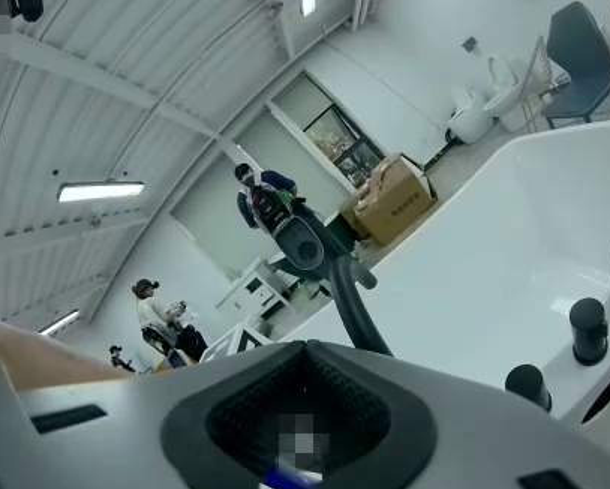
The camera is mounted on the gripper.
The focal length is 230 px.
- For this image, determine the depth of the surface at (144, 348).
[1] 6.5 ft [2] 3.1 ft [3] 13.6 ft [4] 28.5 ft
- 3
- Please tell me the depth of the surface at (189, 164) as seen from the camera.
[1] 56.4 ft [2] 32.4 ft [3] 10.7 ft [4] 18.6 ft
- 3
- How far is the surface at (257, 30) from where the picture was taken?
[1] 11.2 ft [2] 6.7 ft
- 2
- Estimate the real-world distance between the surface at (191, 167) and the surface at (125, 258).
[1] 12.8 ft [2] 22.4 ft [3] 4.1 ft [4] 7.3 ft
- 4
- What distance is there between the surface at (445, 92) and the surface at (144, 348)?
[1] 41.5 ft [2] 24.4 ft
- 2
